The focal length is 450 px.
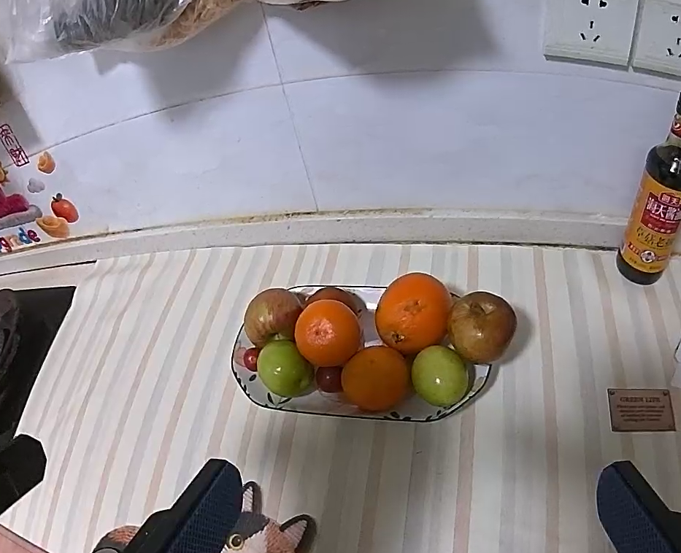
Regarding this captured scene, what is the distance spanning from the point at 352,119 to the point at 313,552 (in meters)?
0.434

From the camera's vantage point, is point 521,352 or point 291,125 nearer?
point 521,352

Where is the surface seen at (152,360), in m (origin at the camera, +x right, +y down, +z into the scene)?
(-0.247, 0.099, 0.543)

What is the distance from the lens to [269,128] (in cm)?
49.8

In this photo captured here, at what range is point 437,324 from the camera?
41.0cm

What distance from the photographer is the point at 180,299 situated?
1.974ft

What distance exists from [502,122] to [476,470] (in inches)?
13.84

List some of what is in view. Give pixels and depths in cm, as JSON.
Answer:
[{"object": "fruit plate", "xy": [246, 385], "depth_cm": 45.5}]

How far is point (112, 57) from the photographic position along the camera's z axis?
439 millimetres

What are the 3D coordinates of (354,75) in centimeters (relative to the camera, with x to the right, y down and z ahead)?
(0.7, -20.6, 43.1)

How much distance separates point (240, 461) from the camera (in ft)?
1.400

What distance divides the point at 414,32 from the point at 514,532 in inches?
18.35

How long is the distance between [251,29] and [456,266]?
36.1 centimetres

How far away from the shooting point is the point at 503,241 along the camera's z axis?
0.546 m

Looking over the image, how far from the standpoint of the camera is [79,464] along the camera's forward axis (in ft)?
1.517

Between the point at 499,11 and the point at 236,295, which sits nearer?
the point at 499,11

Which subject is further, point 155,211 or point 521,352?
point 155,211

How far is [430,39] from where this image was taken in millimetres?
384
